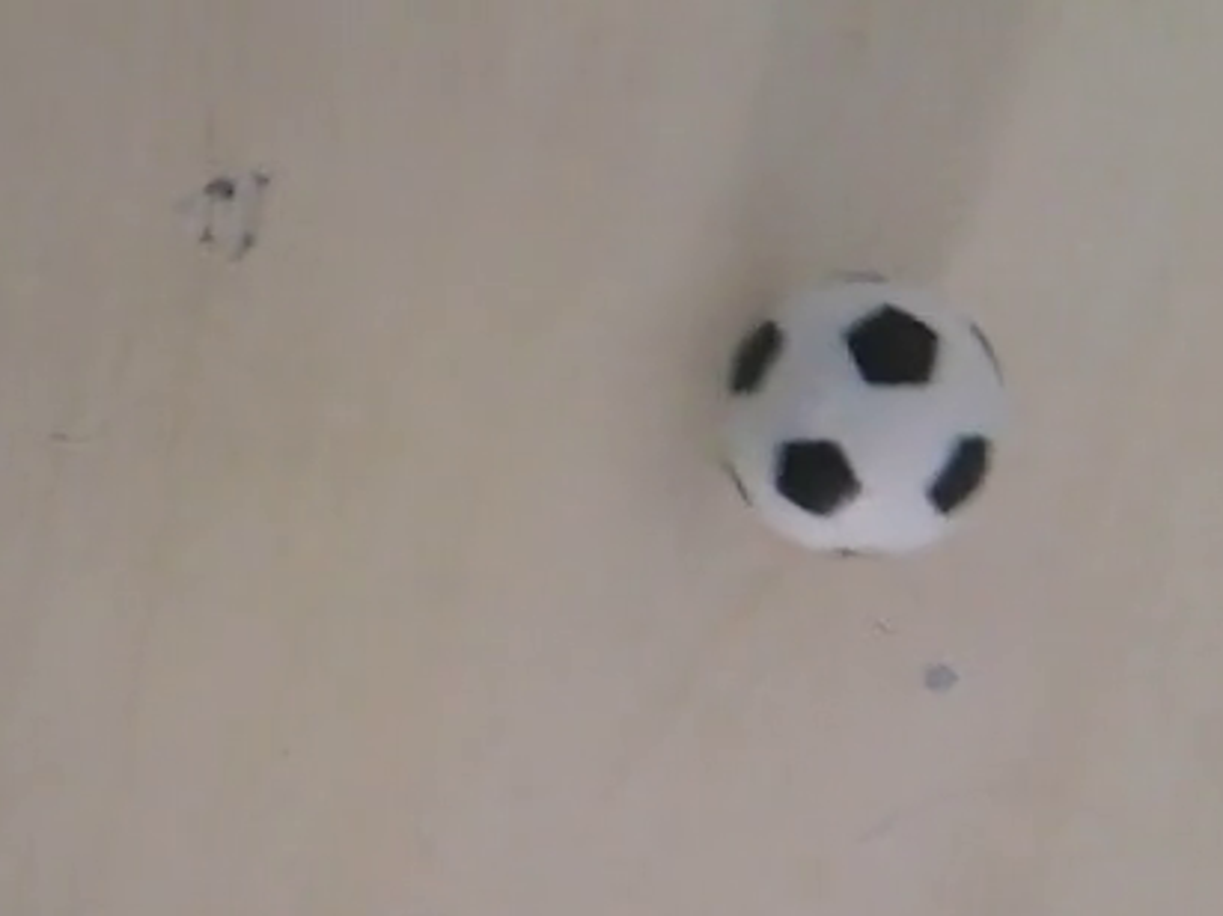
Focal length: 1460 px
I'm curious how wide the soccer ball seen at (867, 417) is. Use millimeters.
32 mm

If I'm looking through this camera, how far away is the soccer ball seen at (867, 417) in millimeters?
178 mm

